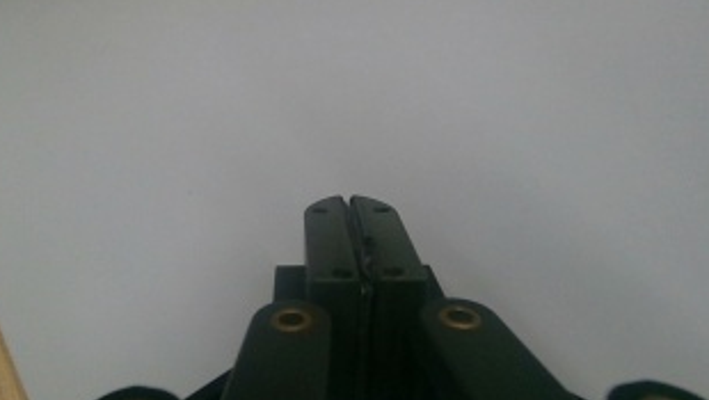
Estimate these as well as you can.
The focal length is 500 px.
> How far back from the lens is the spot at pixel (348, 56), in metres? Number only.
0.171
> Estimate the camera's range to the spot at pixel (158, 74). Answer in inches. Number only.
6.5
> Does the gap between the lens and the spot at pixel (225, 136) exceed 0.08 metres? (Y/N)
Y.
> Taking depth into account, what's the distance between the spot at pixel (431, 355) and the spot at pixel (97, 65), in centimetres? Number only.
15.6
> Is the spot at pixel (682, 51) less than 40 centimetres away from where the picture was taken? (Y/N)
Y.
